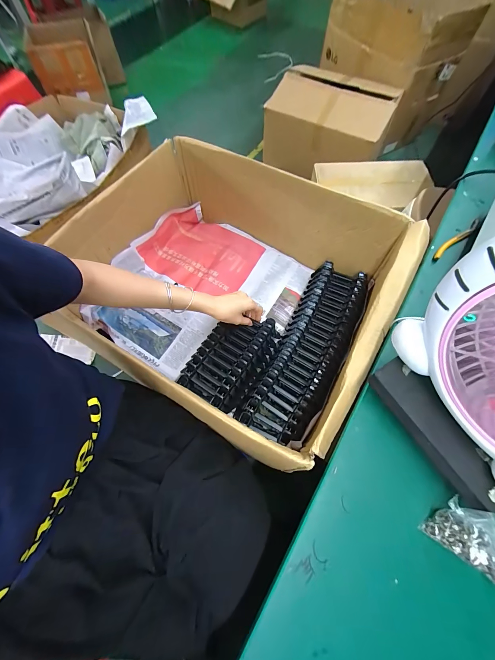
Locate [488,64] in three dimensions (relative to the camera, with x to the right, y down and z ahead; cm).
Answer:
(139.9, -154.2, 155.4)

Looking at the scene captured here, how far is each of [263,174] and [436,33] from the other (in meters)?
1.651

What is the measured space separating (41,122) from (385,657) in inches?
62.01

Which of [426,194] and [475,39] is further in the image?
[475,39]

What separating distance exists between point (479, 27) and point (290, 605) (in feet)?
8.132

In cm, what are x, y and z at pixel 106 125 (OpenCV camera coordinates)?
(-51.9, -75.1, 98.3)

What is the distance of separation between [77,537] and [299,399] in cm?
40.8

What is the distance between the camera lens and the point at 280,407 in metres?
0.556

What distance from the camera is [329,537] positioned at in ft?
1.049

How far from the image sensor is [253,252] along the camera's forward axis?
810mm

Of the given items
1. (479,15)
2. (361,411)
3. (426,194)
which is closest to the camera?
(361,411)

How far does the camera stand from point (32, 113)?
961 mm

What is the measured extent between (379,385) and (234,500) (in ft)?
0.933

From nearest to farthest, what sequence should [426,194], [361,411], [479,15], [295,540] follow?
[295,540] → [361,411] → [426,194] → [479,15]

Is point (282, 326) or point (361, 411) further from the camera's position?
point (282, 326)

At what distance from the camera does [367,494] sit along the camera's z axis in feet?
1.114

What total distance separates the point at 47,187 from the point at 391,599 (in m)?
1.020

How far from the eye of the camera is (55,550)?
1.058 feet

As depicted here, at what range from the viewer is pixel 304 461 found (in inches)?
13.93

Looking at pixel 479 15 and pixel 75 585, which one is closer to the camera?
pixel 75 585

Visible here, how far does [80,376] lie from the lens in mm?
340

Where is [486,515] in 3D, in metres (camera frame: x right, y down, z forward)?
(0.244, 0.190, 0.274)

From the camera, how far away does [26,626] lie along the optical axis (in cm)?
32.9
